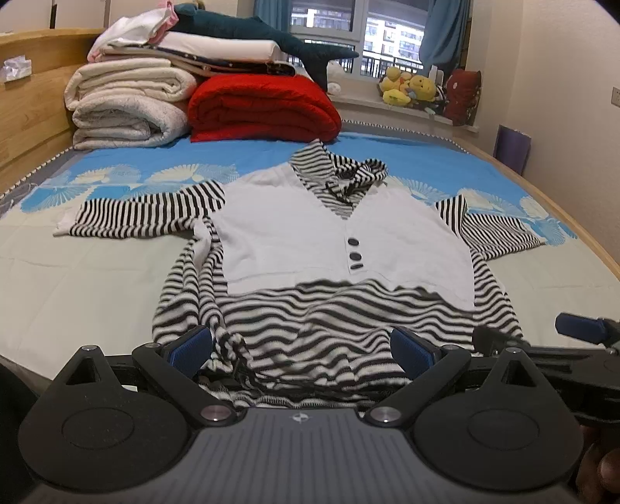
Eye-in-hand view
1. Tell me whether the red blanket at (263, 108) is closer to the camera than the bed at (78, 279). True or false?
False
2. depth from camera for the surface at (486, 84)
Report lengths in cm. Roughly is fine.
122
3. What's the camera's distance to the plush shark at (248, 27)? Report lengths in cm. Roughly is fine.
91
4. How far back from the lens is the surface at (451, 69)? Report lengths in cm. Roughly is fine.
157
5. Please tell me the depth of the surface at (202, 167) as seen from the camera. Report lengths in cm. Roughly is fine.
75
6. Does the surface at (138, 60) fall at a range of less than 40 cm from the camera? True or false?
False
